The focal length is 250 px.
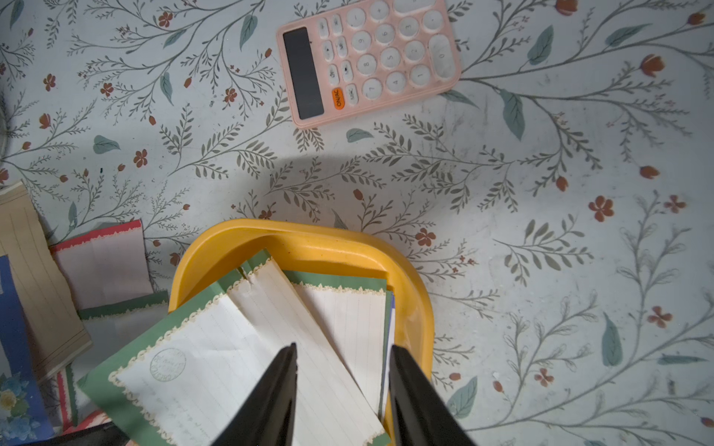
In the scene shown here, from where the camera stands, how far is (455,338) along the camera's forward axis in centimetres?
19.8

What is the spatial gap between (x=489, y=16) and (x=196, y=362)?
1.074 feet

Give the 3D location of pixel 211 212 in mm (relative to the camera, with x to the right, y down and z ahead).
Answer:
(-125, -6, 232)

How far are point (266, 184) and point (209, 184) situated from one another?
0.182ft

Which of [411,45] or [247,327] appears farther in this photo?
[411,45]

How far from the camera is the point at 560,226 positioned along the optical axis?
0.191 m

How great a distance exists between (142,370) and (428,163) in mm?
238

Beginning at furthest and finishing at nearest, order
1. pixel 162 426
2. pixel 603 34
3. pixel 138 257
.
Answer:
pixel 138 257
pixel 603 34
pixel 162 426

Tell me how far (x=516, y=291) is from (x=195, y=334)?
0.233m

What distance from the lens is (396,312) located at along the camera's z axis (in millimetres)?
200

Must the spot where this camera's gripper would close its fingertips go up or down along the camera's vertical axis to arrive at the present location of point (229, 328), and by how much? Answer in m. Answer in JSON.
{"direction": "down", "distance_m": 0.019}

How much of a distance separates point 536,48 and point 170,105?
0.326 meters

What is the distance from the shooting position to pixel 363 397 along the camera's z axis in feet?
0.635

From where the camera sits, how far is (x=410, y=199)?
20.8 cm

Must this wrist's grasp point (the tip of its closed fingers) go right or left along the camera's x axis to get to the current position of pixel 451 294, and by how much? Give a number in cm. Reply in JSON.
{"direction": "right", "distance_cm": 8.3}

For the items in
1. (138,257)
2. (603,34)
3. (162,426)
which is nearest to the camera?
(162,426)

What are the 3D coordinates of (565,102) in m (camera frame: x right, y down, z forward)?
(0.170, -0.085, 0.194)

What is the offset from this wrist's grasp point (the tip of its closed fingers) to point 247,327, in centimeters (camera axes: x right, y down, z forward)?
(-6.9, 1.9, 7.7)

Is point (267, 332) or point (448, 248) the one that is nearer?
point (267, 332)

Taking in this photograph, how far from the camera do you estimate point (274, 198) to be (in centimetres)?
22.4

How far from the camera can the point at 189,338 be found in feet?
0.535

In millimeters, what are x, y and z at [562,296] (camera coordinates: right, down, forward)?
(162, 54, 188)

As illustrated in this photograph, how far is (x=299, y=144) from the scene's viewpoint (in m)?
0.223

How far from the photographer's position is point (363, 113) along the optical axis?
20.5 centimetres

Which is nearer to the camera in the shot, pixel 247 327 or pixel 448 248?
pixel 247 327

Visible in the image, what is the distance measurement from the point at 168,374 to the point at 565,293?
0.281m

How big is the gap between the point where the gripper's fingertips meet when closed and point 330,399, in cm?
12.5
